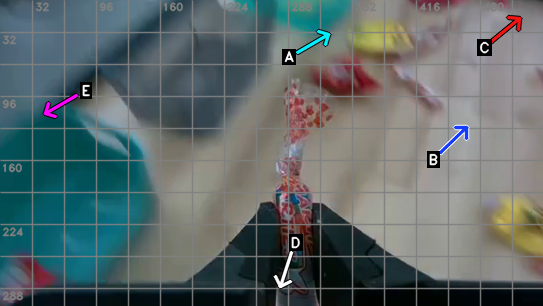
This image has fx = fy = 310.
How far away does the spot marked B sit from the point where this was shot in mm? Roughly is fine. 362
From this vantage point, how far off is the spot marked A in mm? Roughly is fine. 467
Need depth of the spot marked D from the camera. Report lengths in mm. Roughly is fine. 95
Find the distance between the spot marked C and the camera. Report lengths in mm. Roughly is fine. 477
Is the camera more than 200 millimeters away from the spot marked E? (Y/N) Y
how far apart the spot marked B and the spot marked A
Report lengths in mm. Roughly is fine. 228
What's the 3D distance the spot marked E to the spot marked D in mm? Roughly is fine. 288
